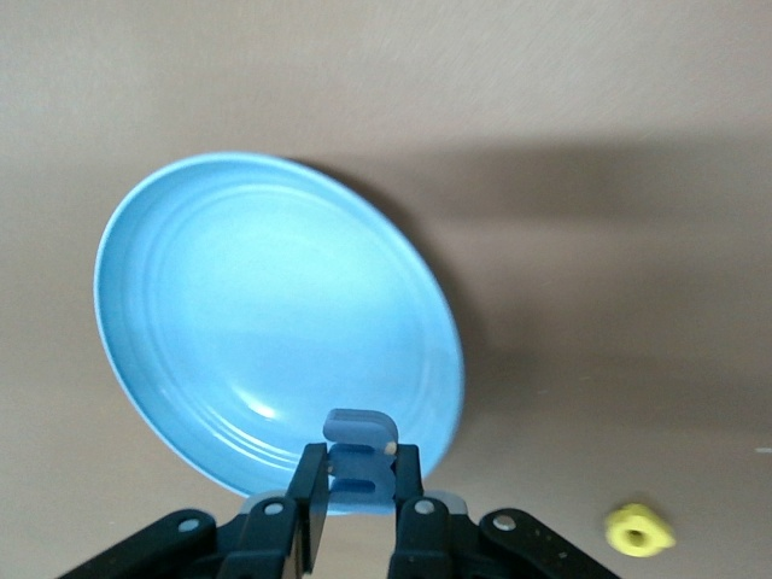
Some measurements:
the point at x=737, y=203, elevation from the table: 0.0 inches
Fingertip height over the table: 3.2 inches
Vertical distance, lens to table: 7.9 inches
